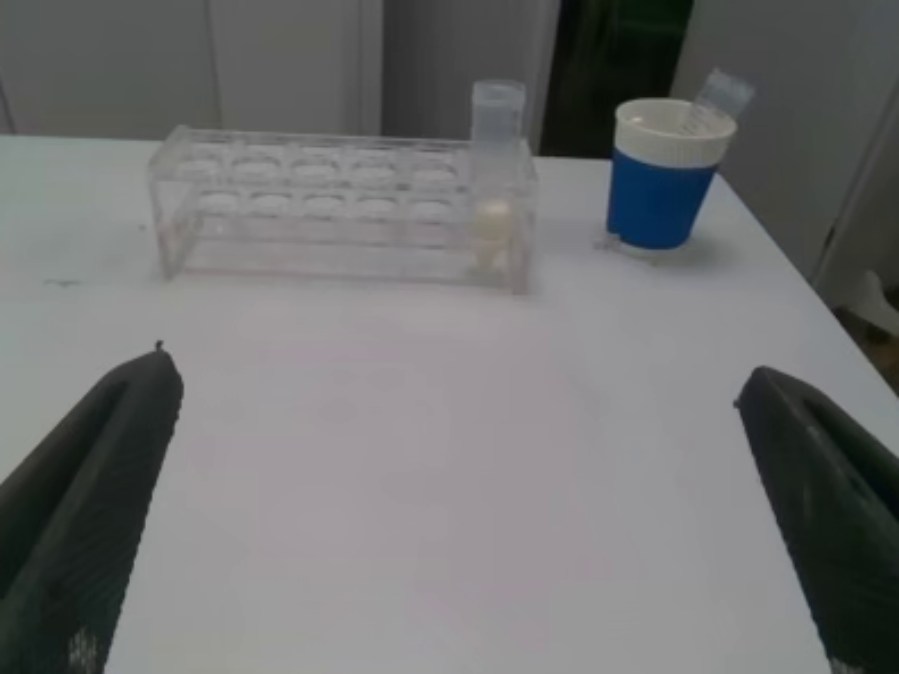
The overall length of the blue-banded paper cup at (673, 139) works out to 4.0 in.
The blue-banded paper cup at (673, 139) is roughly 2.5 in across.
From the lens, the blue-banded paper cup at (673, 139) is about 18.2 in away.
